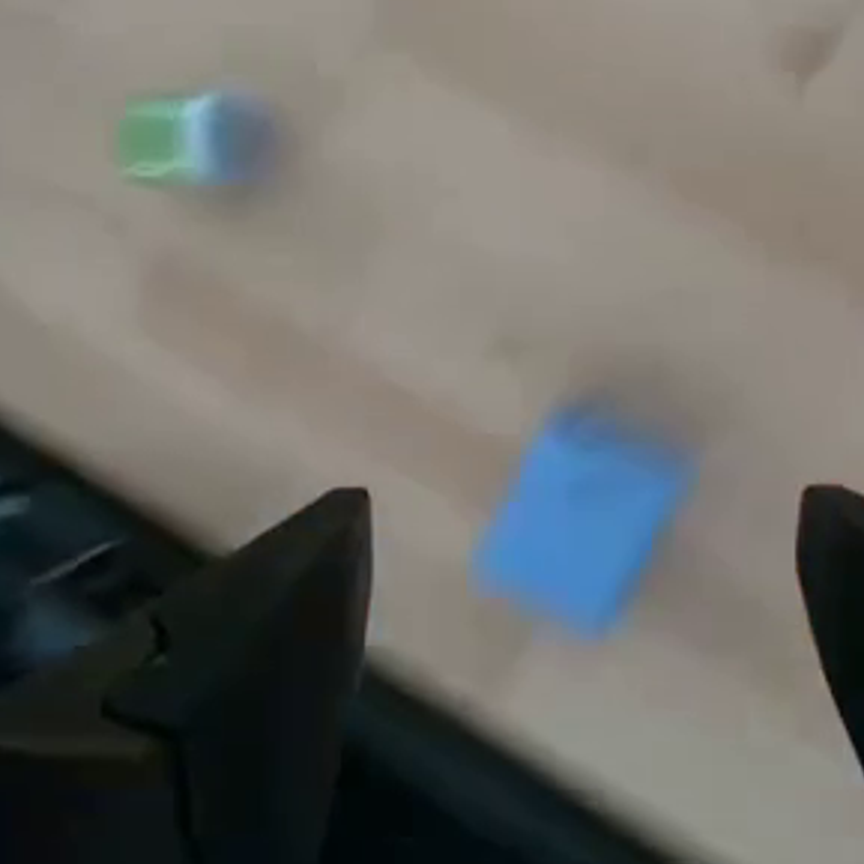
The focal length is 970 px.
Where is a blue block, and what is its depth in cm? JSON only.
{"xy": [599, 491], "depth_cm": 27.8}
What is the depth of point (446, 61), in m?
0.297
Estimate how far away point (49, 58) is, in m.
0.338
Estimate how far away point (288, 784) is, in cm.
7.8
